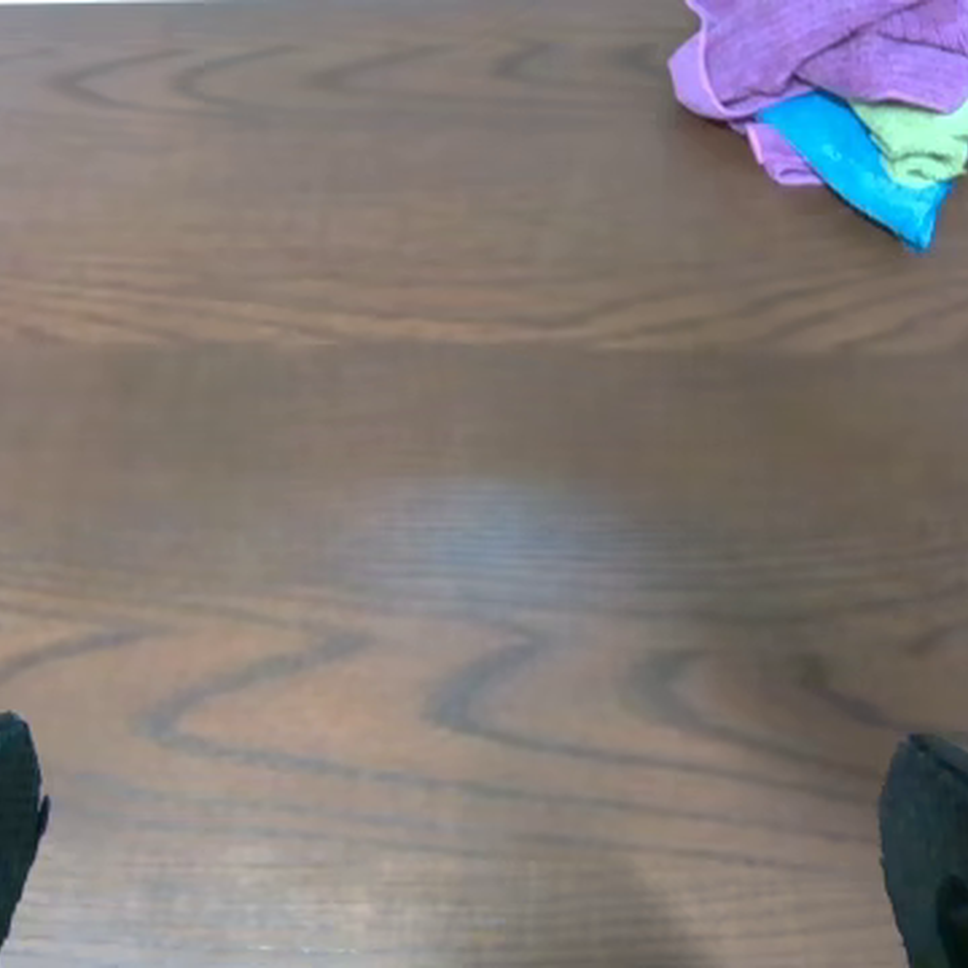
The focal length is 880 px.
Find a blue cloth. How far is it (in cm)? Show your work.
Position in the image: (813, 119)
Edges: (782, 102), (934, 222)
Span in pixels = √((934 − 782)² + (222 − 102)²) = 194 px
Actual span ≈ 12.1 cm
Distance from the camera = focal length × actual span / span in pixels = 880 × 12.1 / 194 = 54.9 cm
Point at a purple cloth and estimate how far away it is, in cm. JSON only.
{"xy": [907, 52], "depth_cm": 50.1}
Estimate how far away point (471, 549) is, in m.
0.448
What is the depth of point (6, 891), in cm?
9.0
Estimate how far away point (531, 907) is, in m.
0.367
